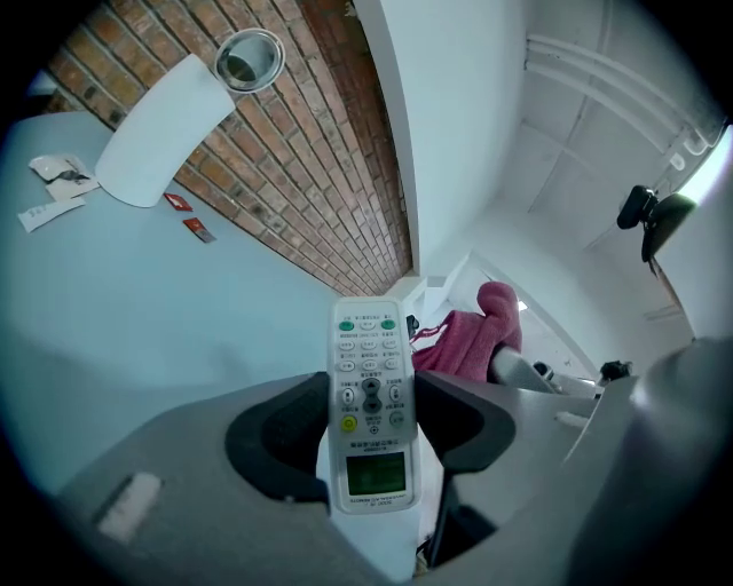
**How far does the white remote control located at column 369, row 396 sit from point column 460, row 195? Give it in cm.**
150 cm

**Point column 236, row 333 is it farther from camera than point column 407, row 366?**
Yep

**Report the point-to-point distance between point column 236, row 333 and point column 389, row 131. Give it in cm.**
85 cm

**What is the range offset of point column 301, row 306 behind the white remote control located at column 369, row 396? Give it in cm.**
38 cm

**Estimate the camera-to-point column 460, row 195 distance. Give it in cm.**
116 cm

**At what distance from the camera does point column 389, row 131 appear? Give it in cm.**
57 cm

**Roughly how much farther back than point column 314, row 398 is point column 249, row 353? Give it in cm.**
12 cm

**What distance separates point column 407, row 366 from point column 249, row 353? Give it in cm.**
20 cm

